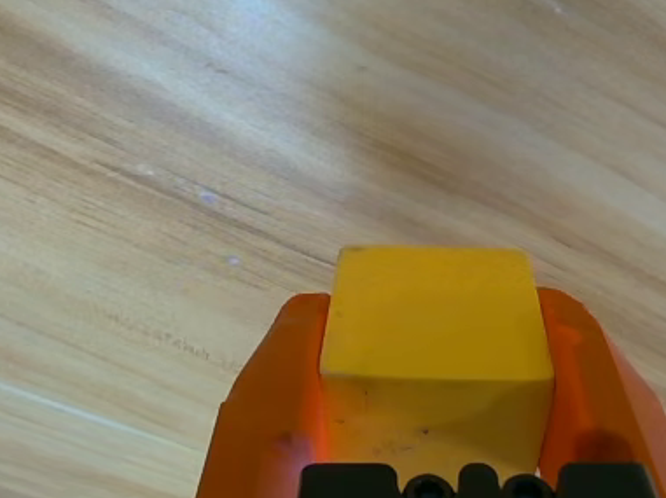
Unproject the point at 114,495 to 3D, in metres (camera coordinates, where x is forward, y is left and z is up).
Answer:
(0.275, 0.086, -0.097)

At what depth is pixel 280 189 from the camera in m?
0.209

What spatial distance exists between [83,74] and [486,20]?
110 mm

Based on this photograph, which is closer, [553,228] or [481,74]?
[481,74]

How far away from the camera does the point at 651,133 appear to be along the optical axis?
195mm

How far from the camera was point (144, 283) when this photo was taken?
0.743 feet

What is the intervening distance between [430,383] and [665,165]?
0.127 m

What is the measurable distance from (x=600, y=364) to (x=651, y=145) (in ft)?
0.370

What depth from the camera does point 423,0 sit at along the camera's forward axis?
18.1 centimetres

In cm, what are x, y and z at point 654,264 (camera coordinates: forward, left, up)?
(21.7, -10.6, -0.5)

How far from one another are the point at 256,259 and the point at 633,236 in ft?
0.397

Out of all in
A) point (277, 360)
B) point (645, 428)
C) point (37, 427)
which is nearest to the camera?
point (645, 428)

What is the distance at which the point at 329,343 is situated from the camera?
0.125 m

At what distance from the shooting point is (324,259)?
8.67 inches

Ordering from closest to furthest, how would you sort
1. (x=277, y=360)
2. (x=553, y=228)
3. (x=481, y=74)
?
1. (x=277, y=360)
2. (x=481, y=74)
3. (x=553, y=228)

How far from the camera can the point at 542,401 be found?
11.6cm

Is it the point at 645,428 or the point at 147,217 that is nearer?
the point at 645,428

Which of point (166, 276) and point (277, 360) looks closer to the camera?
point (277, 360)

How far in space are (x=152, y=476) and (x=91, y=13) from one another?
0.171 metres

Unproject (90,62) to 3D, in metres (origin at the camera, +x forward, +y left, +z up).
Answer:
(0.193, 0.065, 0.050)

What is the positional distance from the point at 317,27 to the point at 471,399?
11.3 centimetres

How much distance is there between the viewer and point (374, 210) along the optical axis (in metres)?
0.211

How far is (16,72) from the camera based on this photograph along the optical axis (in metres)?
0.195
